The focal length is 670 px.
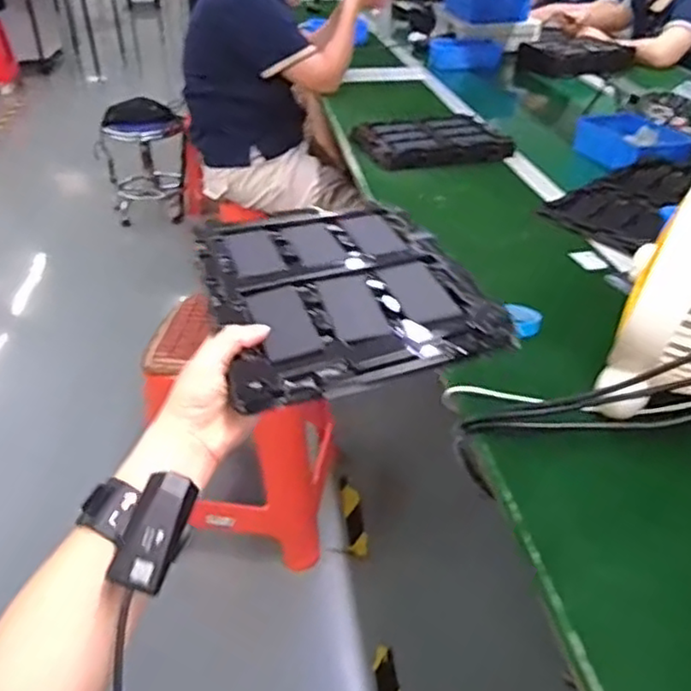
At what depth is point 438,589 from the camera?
1.28 metres

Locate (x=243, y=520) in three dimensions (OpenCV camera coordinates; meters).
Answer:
(-0.215, 0.368, 1.407)

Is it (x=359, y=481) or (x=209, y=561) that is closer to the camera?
(x=209, y=561)

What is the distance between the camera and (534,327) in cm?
80.1

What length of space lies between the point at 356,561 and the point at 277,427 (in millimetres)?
365

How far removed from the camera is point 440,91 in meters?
2.01

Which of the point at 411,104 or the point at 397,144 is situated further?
the point at 411,104

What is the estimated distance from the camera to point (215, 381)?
0.49 metres

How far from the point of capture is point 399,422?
1678mm

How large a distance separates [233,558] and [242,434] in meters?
0.99

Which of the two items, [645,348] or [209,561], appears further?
[209,561]

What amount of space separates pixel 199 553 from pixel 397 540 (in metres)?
0.41

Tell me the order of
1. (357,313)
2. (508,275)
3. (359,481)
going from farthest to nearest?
(359,481)
(508,275)
(357,313)

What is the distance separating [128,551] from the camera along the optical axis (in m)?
0.40

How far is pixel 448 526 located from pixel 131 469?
96.6cm

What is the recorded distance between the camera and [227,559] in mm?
1396

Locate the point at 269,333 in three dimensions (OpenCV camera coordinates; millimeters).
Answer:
(-59, -9, 520)

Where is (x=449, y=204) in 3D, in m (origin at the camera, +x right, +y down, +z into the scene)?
(0.181, -0.245, 1.163)

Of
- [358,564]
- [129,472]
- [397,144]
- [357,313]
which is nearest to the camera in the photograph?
[129,472]

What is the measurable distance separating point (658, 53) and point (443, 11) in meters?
0.77

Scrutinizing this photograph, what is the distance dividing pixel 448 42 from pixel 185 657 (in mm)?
2036

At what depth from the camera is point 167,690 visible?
131.1 centimetres

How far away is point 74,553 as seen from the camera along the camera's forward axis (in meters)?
0.42
